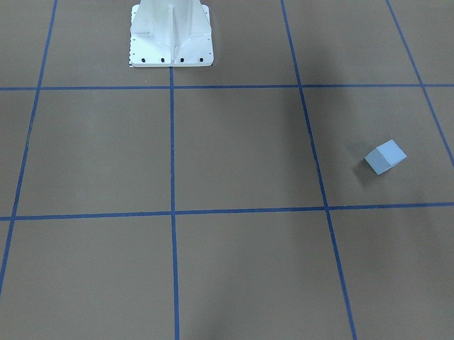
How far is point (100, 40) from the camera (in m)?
1.06
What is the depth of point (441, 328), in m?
0.75
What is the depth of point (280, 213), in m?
0.85
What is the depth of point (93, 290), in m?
0.75
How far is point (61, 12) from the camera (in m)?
1.10
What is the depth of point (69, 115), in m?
0.93
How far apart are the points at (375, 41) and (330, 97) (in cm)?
31.4
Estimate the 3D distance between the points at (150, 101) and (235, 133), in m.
0.27
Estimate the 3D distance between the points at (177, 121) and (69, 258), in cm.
46.3
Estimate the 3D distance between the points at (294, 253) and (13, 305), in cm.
66.3
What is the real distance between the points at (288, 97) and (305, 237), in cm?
43.8
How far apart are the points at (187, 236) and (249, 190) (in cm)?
20.7
